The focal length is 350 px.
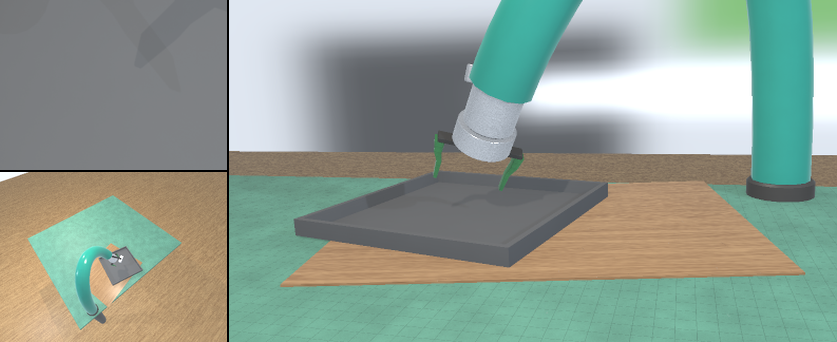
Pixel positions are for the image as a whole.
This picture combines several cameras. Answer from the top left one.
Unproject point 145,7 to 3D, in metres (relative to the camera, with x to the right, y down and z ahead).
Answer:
(0.015, -0.037, 0.169)

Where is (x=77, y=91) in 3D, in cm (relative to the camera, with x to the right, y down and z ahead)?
(-1.8, 0.3, 18.1)

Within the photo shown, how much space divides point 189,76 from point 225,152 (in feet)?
0.126

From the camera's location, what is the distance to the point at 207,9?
15.8cm

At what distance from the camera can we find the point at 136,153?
0.168m

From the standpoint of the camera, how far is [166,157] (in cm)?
16.3

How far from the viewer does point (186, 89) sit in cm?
16.0

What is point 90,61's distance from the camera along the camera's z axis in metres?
0.179

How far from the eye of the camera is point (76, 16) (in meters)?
0.182

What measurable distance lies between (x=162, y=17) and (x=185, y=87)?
35 millimetres

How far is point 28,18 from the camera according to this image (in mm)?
192

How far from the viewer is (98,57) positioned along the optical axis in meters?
0.177
